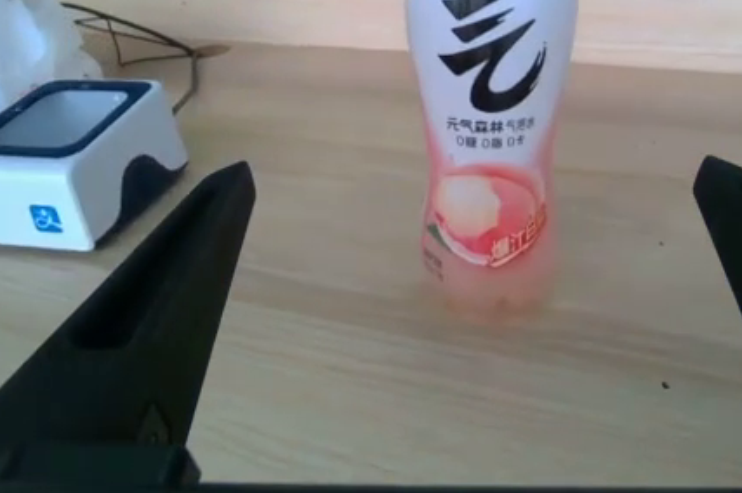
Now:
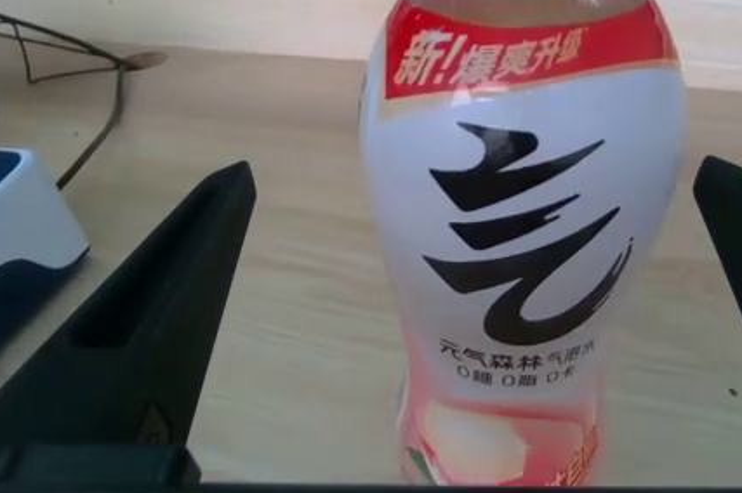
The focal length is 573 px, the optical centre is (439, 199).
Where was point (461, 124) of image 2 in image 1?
out of view
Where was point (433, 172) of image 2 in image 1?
[443, 1]
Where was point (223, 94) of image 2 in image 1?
[278, 73]
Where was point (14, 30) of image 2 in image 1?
[108, 25]
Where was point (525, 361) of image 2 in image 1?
[494, 126]
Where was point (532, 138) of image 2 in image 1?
out of view
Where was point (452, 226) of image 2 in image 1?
[452, 30]
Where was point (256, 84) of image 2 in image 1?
[305, 66]
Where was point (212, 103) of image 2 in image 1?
[270, 79]
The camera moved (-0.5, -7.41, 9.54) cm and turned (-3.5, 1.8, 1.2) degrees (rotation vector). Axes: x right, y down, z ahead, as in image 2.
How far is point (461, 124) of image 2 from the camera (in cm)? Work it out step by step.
In image 1: out of view, so can't triangulate
Estimated depth ≈ 8.8 cm
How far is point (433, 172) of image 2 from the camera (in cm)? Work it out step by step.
In image 1: (443, 1)
Lens distortion: small
Without the rotation = (443, 1) rotated by (3.5, -1.8, -1.2) degrees = (420, -39)
Parallax in y = -39 - 172 = -211 px
Pixels from centre = -39 - 199 = -238 px
Depth = (focal length × move down - pixels from centre × move ahead) / parallax = (573 × (-7.41) - (-238) × 9.54) / (-211) = (-4245.93 - (-2270.52)) / (-211) = -1975.41 / (-211) = 9.4 cm
